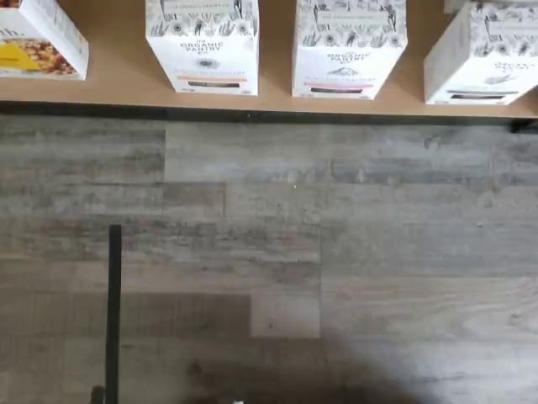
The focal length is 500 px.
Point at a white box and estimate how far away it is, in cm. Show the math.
Pixel: (204, 41)
Edge pixels: (151, 47), (258, 47)
Size in the image = 258 - 151 = 107 px
Physical size: about 12.2 cm
Distance = focal length * physical size / size in the image = 500 * 12.2 / 107 = 57.0 cm
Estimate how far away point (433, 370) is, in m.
0.766
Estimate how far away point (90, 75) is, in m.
0.736
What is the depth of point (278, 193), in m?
0.796
